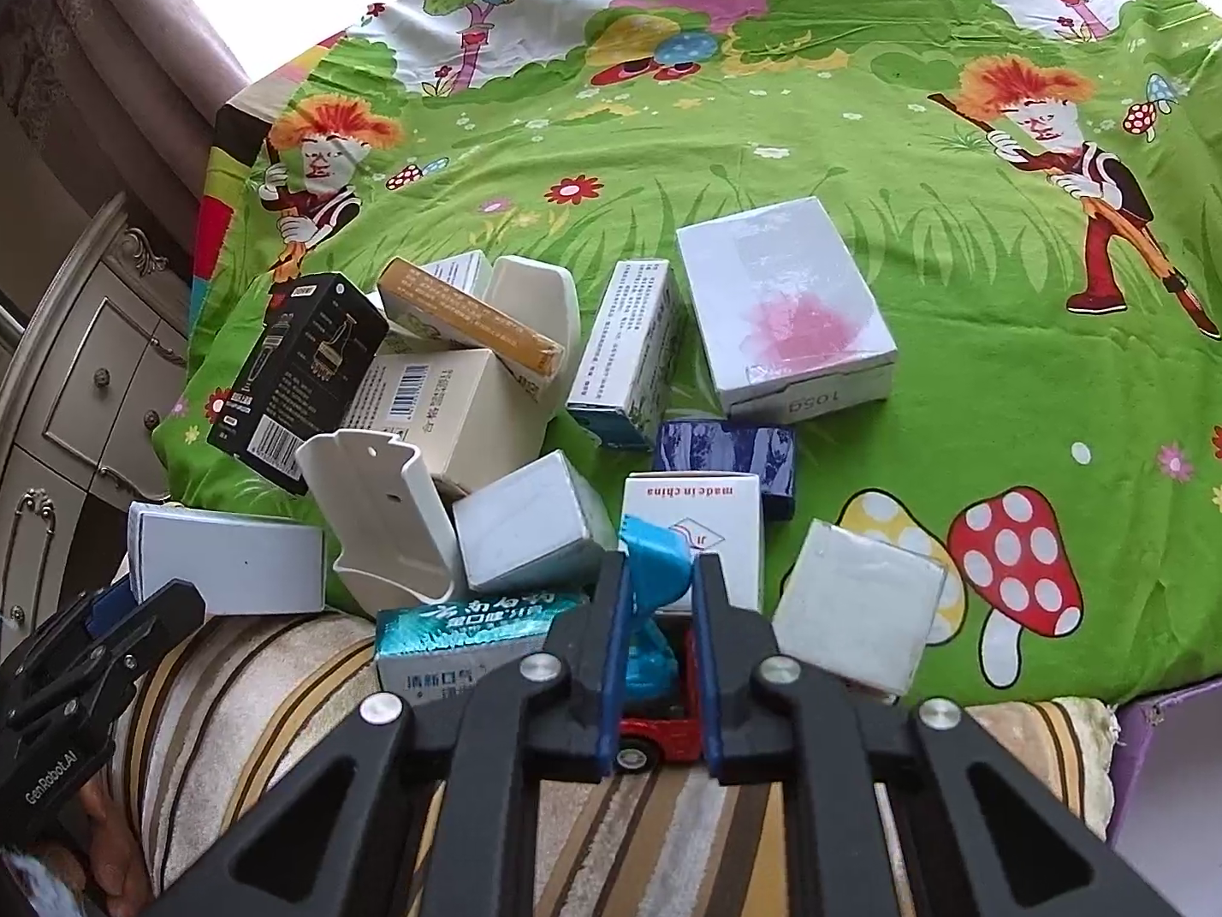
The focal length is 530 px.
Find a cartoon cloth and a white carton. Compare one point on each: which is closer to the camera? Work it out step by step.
Cartoon cloth: pixel (1106, 431), depth ≈ 16.3 cm
White carton: pixel (620, 389), depth ≈ 18.5 cm
Comparison: 16.3 < 18.5
Closer to the camera: cartoon cloth
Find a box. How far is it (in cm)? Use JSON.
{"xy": [791, 327], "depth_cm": 17.9}
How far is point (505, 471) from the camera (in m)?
0.188
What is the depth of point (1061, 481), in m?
0.162
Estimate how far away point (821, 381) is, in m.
0.176
